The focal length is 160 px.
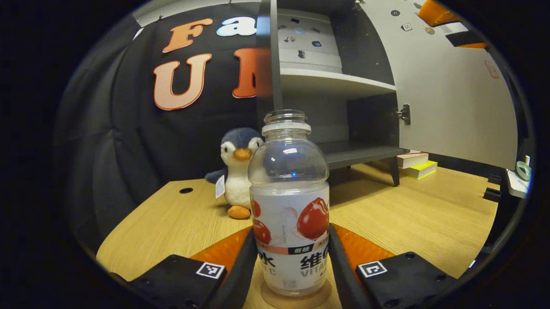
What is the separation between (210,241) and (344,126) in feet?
1.711

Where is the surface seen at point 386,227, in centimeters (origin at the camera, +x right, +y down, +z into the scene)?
(18.1, 14.1, 19.4)

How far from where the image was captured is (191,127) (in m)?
0.585

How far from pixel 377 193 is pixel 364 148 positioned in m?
0.130

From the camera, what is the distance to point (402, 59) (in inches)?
8.29

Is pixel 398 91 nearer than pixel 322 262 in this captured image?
No

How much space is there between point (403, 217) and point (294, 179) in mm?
267

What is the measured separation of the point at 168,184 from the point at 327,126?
25.56 inches

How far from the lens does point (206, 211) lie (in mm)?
341

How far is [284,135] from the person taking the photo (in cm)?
11.7

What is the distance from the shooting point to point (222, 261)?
82mm

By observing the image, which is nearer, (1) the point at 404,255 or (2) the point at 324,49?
(1) the point at 404,255

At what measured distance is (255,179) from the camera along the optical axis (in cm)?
11.4

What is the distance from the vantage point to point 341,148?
1.202ft

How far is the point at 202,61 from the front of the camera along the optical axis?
0.518 meters

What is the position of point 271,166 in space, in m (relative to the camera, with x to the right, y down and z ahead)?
(-0.002, 0.009, 0.109)

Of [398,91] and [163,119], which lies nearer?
[398,91]

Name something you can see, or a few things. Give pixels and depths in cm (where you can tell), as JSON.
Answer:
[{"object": "plush penguin", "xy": [235, 169], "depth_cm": 30.2}, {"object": "round brown coaster", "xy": [296, 302]}, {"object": "bottle", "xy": [290, 207], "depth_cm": 9.8}, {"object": "wooden table", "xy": [171, 222], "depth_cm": 27.6}, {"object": "cabinet", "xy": [332, 83], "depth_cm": 27.9}]
